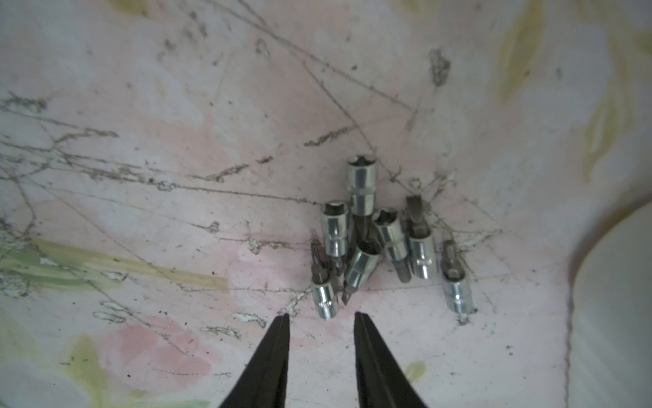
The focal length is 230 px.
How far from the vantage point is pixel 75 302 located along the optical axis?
114 millimetres

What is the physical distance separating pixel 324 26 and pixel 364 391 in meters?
0.114

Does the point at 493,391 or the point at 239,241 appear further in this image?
the point at 493,391

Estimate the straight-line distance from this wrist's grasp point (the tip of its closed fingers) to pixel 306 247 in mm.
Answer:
32

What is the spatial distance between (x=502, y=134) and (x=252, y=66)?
85 mm

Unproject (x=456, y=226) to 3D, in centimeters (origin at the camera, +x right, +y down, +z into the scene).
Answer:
(5.5, 1.1, 9.4)

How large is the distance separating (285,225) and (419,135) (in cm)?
5.9

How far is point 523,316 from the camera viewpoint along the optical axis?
0.117 m

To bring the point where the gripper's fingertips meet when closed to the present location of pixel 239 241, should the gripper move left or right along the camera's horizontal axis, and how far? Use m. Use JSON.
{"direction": "left", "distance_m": 0.035}

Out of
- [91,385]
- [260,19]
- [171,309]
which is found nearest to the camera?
[260,19]

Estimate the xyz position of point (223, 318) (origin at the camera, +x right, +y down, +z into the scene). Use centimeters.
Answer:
(-5.1, 5.8, 11.8)

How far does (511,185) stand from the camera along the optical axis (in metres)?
0.086

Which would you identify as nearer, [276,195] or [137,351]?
[276,195]

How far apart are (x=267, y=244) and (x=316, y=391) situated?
111 mm

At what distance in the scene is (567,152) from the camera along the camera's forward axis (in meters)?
0.080

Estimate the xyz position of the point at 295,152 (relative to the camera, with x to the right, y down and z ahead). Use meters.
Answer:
(-0.009, -0.016, 0.081)

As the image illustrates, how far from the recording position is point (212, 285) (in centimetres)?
10.8

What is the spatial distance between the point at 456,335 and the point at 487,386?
56 millimetres

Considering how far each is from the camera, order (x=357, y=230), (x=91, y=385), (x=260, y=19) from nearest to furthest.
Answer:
(x=260, y=19) < (x=357, y=230) < (x=91, y=385)

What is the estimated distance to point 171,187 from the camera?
87 mm

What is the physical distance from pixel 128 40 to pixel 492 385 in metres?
0.236

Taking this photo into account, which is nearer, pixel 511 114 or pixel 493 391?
pixel 511 114

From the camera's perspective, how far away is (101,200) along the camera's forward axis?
0.294 ft

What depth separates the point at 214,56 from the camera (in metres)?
0.069

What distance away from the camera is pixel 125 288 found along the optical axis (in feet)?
0.360

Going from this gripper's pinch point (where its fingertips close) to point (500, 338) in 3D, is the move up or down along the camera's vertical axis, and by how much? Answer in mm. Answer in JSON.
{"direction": "down", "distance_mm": 21}

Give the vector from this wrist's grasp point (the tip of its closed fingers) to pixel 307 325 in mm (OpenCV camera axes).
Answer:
(-8, 12, 25)
